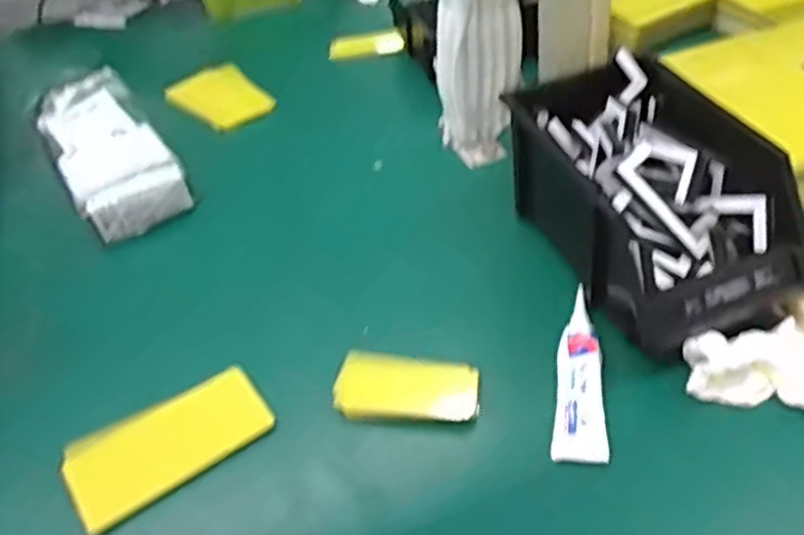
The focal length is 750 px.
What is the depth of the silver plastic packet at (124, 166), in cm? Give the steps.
Edges: (72, 80), (148, 232)
Actual size ≈ 18.7 cm
Size in pixels = √((148 - 72)² + (232 - 80)²) = 170 px
Depth = focal length × actual size / size in pixels = 750 × 18.7 / 170 = 82.5 cm
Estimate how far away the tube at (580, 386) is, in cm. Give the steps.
Edges: (581, 285), (580, 463)
Actual size ≈ 13.5 cm
Size in pixels = √((581 - 580)² + (463 - 285)²) = 178 px
Depth = focal length × actual size / size in pixels = 750 × 13.5 / 178 = 56.9 cm
